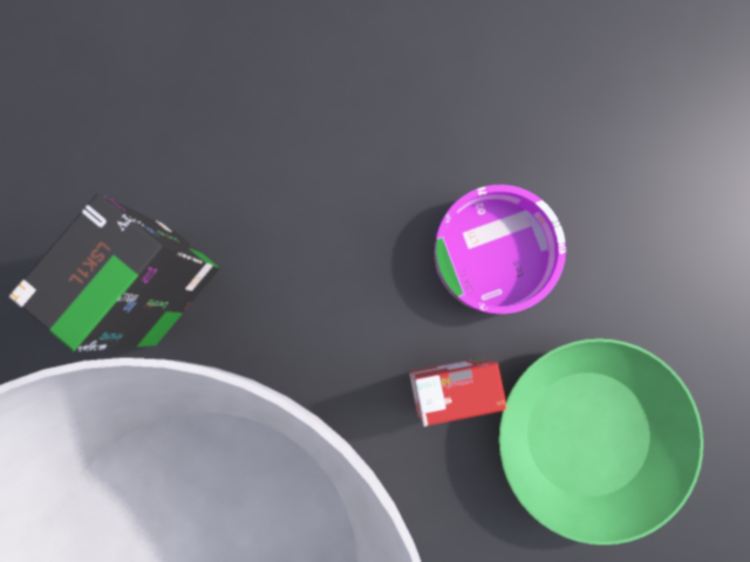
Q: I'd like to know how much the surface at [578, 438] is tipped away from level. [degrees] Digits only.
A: 0
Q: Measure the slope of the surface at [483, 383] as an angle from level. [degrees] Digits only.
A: 0
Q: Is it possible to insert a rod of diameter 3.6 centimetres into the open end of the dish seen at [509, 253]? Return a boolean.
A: True
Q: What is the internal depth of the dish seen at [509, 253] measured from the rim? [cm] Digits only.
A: 2.0
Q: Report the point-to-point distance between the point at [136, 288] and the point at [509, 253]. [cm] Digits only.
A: 19.3
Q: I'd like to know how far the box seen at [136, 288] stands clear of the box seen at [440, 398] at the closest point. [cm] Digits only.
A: 11.7
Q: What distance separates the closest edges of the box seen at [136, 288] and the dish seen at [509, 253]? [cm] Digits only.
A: 11.6
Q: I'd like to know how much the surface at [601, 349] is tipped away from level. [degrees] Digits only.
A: 54
